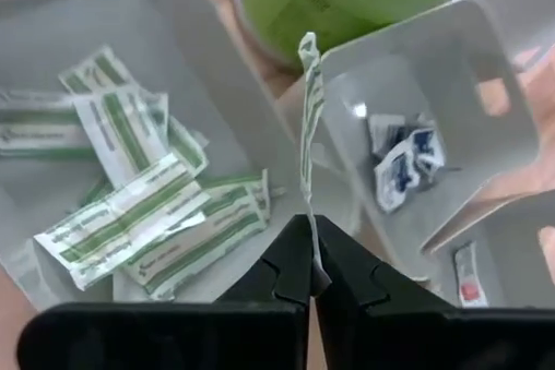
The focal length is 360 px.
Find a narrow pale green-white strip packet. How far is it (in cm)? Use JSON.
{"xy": [104, 234], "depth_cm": 17.5}
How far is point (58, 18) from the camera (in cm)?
19.4
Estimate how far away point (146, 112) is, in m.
0.192
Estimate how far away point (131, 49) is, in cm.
21.4
